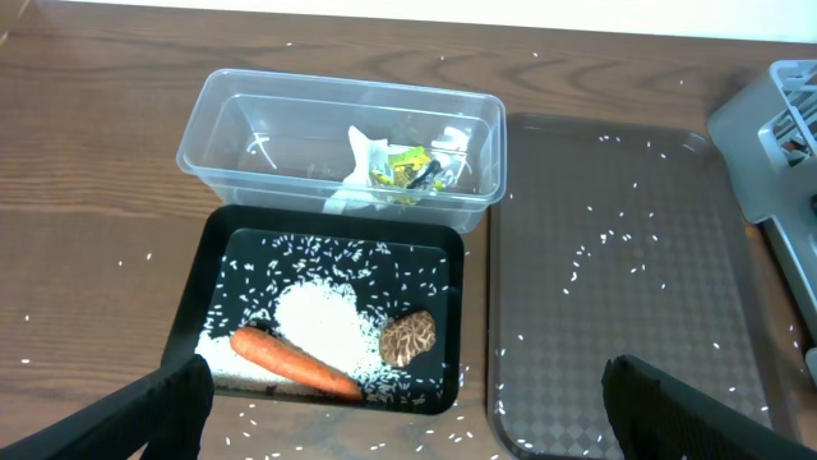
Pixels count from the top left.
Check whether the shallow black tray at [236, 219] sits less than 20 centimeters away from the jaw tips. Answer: no
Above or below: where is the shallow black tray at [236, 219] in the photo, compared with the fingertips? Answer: above
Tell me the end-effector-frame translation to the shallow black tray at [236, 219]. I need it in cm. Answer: left by 19.2 centimeters, down by 11.7 centimeters, forward by 34.2 centimeters
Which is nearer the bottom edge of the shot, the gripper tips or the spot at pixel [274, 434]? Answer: the spot at pixel [274, 434]
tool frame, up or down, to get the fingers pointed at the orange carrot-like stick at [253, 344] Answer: down
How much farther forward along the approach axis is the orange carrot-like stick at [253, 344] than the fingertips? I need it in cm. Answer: around 23.2 centimeters
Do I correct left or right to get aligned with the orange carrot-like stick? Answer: left
